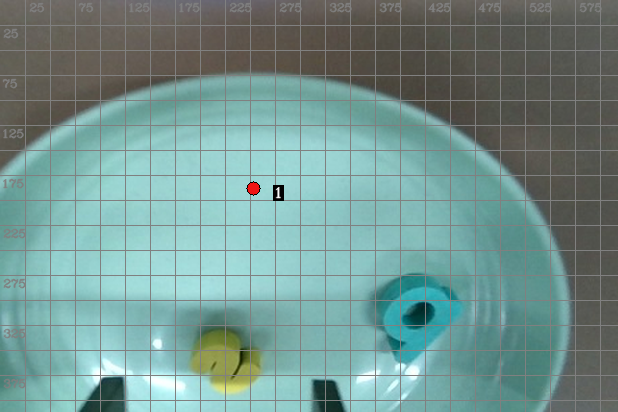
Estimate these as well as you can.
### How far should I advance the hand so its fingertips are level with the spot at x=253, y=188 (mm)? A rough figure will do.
6 mm.

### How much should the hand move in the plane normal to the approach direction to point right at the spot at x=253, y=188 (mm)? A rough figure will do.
10 mm right and 68 mm up.

